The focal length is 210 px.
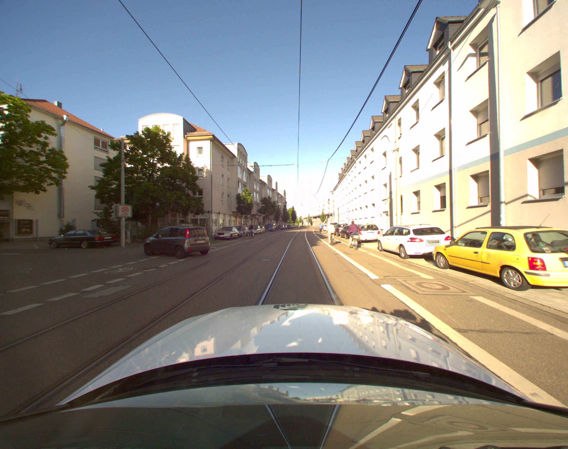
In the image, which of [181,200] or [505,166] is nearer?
[505,166]

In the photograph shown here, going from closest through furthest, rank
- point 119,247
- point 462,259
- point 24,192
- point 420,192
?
point 462,259 < point 420,192 < point 119,247 < point 24,192

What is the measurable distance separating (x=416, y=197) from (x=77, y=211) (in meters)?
38.1

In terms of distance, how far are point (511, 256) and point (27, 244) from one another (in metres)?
32.4

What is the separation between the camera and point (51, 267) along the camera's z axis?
821 cm

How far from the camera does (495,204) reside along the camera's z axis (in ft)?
29.2

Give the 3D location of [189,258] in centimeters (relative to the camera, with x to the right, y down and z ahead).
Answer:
(-462, 162, 993)

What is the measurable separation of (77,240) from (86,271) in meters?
11.9

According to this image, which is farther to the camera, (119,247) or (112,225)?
(112,225)

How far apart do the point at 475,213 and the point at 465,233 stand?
16.4 ft

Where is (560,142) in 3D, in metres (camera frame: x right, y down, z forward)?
(8.53, -2.48, 6.64)

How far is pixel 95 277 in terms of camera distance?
254 inches

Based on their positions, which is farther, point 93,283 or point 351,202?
point 351,202

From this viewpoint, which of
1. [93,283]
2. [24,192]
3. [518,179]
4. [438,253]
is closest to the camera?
[93,283]

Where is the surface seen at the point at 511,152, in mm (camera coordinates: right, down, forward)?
(8629, -2673, 8201)

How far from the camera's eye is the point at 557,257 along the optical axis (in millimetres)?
4354

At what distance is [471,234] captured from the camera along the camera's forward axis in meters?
6.02

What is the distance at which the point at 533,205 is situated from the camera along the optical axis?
24.4ft

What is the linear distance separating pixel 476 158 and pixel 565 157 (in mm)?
3396

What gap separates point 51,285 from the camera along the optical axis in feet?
18.4

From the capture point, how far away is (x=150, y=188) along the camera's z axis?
17.5 meters

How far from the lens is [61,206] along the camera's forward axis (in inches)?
993

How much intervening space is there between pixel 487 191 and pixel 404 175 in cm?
723
